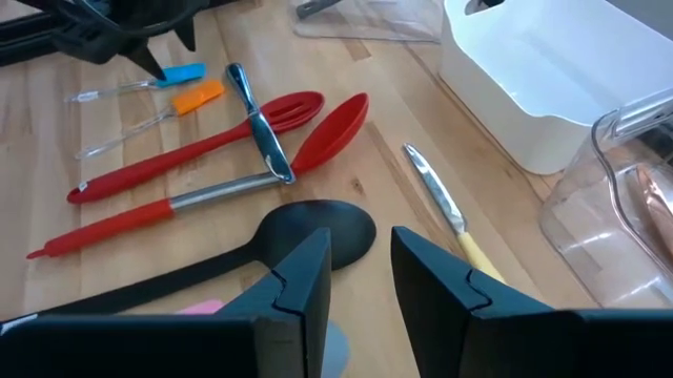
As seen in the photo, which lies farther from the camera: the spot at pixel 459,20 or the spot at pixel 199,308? The spot at pixel 459,20
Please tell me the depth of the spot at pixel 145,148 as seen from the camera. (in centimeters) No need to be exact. 37 centimetres
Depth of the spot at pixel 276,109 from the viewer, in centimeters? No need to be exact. 37 centimetres
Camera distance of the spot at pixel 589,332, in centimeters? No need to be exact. 4 centimetres
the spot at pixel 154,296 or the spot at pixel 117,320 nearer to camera The spot at pixel 117,320
